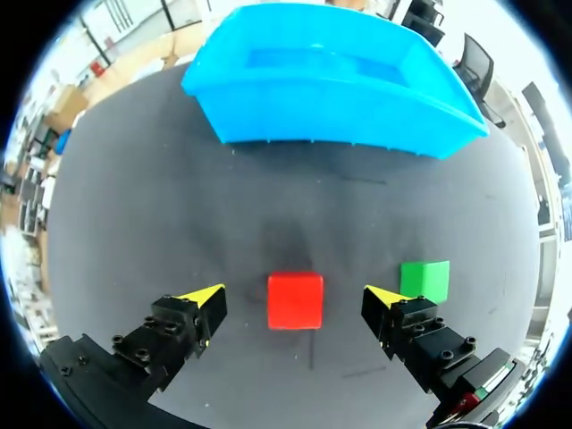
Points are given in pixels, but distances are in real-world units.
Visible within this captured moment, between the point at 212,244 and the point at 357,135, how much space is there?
0.442ft

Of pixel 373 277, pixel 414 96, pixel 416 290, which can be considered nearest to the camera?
pixel 414 96

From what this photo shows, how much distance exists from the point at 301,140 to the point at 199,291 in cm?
12.9

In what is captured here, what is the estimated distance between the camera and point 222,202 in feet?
0.422

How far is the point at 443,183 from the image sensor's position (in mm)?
146

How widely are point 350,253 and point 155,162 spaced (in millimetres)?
181

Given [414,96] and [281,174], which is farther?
[281,174]

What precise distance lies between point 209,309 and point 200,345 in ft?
0.070

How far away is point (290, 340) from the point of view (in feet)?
0.375

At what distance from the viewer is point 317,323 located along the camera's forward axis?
0.092 m

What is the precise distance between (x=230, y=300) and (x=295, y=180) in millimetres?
97

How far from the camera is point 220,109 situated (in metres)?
0.096

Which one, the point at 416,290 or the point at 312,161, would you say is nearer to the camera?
the point at 416,290

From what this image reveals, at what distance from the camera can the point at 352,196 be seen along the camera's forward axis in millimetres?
136

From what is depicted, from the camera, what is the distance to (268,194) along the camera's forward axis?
0.132 m

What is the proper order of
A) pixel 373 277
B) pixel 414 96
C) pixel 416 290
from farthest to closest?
pixel 373 277 > pixel 416 290 > pixel 414 96

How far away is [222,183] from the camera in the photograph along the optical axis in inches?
5.15

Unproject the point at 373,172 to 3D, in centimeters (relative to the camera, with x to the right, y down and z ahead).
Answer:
(6.4, -3.7, 14.0)

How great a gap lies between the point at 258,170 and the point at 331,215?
0.062m

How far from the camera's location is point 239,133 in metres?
0.126

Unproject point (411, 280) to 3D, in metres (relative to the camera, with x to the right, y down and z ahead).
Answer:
(0.086, 0.045, 0.113)

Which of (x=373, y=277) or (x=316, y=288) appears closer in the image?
(x=316, y=288)

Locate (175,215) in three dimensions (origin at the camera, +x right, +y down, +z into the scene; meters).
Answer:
(-0.091, -0.002, 0.125)
